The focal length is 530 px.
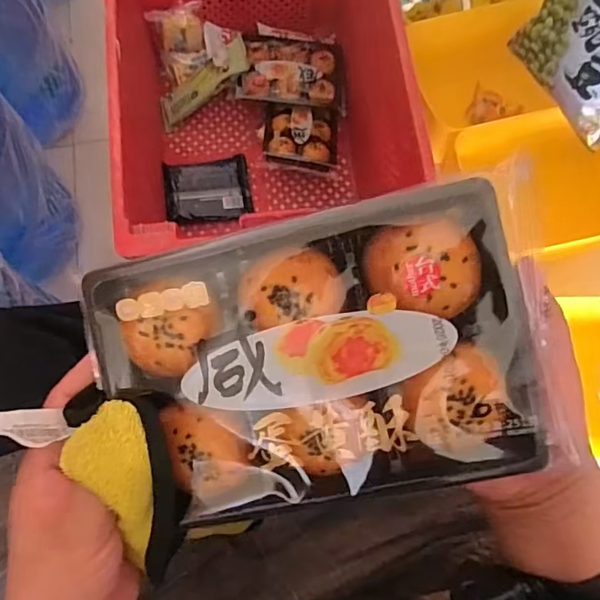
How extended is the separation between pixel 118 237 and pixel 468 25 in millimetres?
711

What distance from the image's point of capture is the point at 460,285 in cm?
25.0

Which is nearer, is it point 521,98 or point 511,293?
point 511,293

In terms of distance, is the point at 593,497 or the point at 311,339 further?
the point at 593,497

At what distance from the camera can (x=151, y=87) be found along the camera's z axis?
1.026 metres

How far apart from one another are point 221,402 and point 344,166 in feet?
2.909

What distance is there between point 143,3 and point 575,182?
83.1 centimetres

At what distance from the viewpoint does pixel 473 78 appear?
3.131ft

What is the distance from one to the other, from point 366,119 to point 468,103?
17.0 cm

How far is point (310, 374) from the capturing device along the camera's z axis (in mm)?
252

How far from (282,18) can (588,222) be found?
0.696 m

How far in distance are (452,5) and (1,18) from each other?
750 millimetres

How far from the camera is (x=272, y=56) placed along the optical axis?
1.012m

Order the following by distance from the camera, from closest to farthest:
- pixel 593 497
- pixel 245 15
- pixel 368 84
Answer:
1. pixel 593 497
2. pixel 368 84
3. pixel 245 15

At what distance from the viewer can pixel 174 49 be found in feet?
3.321

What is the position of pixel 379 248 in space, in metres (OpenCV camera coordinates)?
(0.037, -0.025, 0.255)

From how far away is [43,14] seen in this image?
843mm

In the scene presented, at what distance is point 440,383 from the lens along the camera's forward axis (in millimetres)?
256

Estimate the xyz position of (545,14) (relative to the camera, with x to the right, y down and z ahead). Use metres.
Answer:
(0.249, -0.293, 0.564)

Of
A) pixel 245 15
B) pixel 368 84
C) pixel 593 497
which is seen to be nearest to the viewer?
pixel 593 497

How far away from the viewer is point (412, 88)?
2.431ft

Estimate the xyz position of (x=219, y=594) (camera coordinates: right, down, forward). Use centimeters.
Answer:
(-6.0, 21.5, 38.2)

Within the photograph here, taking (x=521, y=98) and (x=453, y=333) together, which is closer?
(x=453, y=333)
